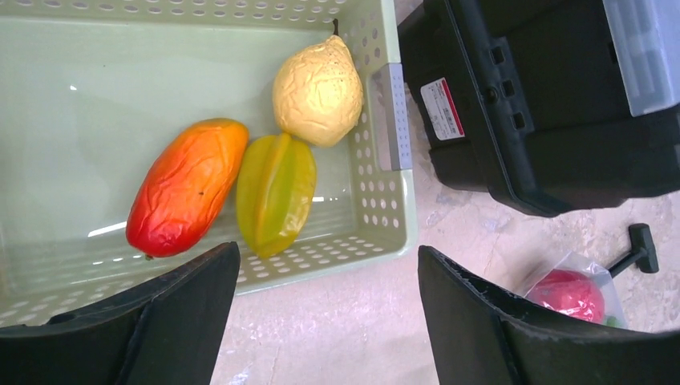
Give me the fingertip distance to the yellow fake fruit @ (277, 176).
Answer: 12.2 centimetres
